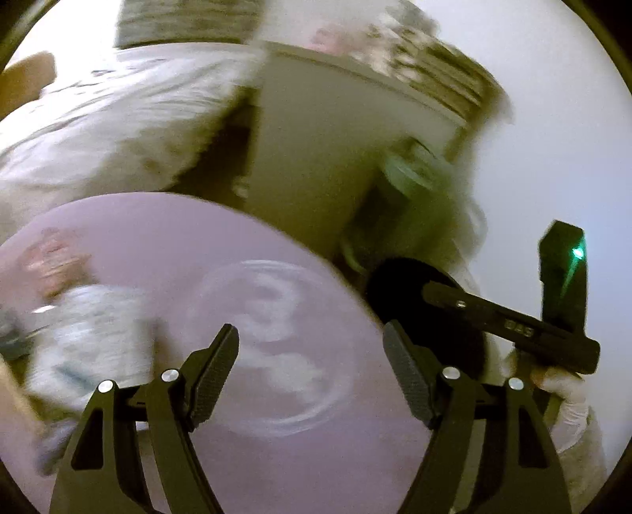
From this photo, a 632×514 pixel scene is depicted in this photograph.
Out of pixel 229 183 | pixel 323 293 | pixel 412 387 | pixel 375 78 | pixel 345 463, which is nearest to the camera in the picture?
pixel 412 387

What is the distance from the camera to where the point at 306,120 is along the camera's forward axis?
543 mm

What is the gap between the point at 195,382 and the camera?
68 mm

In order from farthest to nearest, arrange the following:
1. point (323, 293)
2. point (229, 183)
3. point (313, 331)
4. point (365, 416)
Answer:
point (229, 183)
point (323, 293)
point (313, 331)
point (365, 416)

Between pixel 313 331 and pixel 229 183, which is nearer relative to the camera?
pixel 313 331

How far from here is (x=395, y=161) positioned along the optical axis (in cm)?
53.0

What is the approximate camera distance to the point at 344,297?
23.4 cm

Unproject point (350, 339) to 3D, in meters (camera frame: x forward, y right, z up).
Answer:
(0.206, 0.034, -0.068)

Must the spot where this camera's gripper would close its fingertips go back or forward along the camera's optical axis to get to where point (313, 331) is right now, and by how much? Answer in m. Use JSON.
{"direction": "forward", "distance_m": 0.071}

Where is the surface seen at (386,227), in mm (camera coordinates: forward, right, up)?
(598, 192, 93)

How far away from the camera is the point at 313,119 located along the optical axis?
54.1 centimetres

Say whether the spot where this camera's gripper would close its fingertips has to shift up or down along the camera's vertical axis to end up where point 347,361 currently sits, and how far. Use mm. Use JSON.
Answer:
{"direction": "down", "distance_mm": 48}

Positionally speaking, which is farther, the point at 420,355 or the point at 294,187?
the point at 294,187

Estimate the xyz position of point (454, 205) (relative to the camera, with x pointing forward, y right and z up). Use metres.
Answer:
(0.635, 0.437, 0.176)

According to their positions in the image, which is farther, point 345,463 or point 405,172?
point 405,172

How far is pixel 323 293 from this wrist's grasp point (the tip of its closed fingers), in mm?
99

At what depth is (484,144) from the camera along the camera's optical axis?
1.631 ft

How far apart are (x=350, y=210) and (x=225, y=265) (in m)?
0.61

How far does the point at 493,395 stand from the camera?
60 mm

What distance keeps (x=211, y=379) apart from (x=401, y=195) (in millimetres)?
547

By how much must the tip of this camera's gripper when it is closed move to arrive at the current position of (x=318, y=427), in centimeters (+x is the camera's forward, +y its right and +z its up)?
(1.9, 0.5, -8.6)

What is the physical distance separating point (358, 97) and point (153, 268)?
0.57 meters

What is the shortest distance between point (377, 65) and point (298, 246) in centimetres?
81.1

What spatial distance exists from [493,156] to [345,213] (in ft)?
1.64

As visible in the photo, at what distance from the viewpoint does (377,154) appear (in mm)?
612

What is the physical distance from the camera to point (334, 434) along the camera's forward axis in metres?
0.15

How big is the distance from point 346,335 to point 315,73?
56.5 cm
